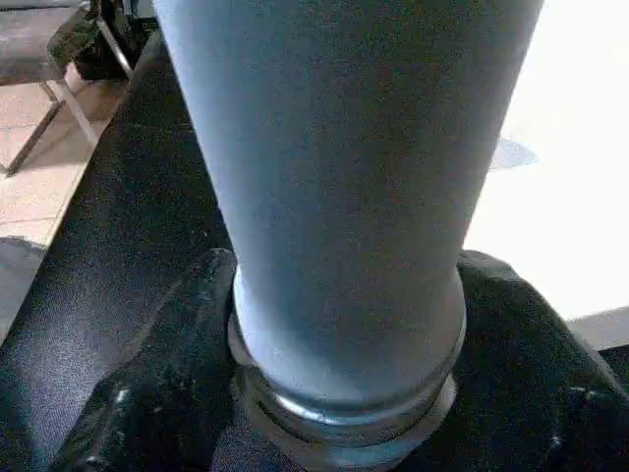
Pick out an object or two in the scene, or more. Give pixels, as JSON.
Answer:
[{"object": "leg", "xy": [344, 197]}]

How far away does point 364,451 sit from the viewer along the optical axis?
0.082 metres
